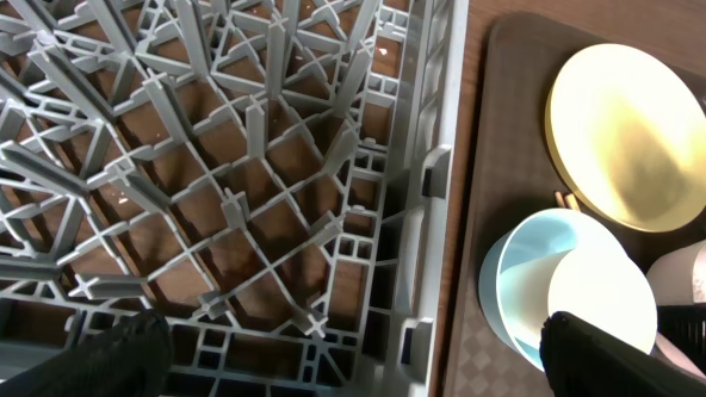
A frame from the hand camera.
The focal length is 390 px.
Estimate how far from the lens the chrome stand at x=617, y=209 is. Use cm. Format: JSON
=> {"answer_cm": null}
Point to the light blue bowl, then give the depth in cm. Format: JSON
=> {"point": [540, 236], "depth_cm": 30.8}
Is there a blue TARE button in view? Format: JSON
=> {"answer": false}
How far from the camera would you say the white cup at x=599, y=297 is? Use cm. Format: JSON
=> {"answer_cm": 22.9}
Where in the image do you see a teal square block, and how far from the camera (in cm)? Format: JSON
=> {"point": null, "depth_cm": null}
